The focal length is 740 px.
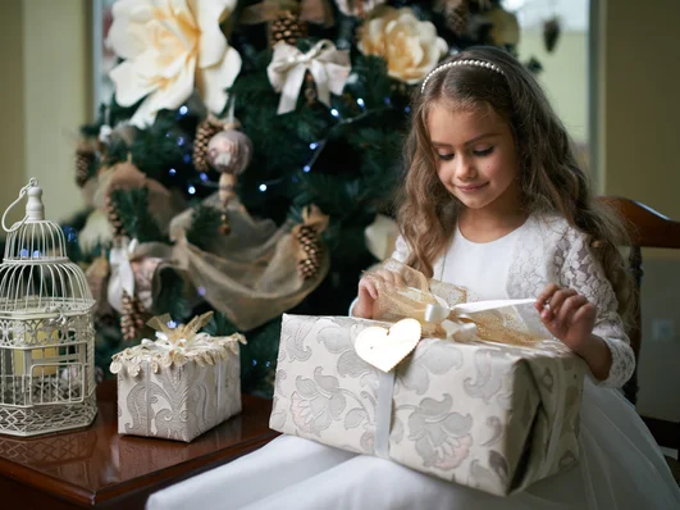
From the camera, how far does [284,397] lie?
109cm

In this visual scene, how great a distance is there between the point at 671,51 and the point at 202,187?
71.1 inches

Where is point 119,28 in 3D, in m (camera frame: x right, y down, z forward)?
(-0.58, -0.60, 1.94)

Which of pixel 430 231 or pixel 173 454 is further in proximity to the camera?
pixel 430 231

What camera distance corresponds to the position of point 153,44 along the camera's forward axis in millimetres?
1902

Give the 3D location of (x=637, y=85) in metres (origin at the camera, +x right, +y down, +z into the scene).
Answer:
(1.11, -0.63, 2.77)

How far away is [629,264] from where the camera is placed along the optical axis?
1.47 m

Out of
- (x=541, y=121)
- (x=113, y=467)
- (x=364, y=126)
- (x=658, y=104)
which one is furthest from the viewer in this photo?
(x=658, y=104)

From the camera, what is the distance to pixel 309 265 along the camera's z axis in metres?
1.76

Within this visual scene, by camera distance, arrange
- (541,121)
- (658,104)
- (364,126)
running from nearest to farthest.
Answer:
(541,121) < (364,126) < (658,104)

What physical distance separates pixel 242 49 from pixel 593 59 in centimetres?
162

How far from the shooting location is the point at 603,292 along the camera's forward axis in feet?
4.07

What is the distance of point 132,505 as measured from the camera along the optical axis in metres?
1.01

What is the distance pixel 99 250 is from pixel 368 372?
1.21 meters

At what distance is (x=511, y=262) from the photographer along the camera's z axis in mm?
1304

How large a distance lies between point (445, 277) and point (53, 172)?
2.23m

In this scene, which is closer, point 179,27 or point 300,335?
point 300,335

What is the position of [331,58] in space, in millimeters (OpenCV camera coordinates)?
(-21, -461, 1724)

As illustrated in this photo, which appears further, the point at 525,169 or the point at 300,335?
the point at 525,169

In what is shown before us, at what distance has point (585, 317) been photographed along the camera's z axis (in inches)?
40.4

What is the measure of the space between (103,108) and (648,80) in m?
1.94

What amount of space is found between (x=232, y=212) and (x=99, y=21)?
5.68 ft

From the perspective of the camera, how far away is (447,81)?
1.24 m
